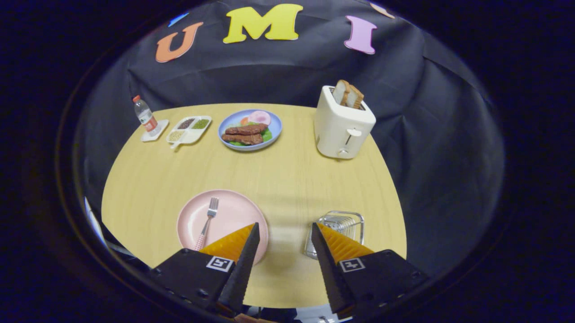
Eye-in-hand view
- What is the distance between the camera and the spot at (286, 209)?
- Roughly 30.2 cm
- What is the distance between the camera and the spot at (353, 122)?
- Roughly 29.5 cm
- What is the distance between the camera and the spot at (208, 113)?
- Roughly 49.8 cm
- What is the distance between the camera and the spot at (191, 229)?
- Roughly 22.2 cm
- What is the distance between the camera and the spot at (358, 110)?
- Roughly 29.8 cm
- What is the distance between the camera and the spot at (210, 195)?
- Roughly 27.6 cm
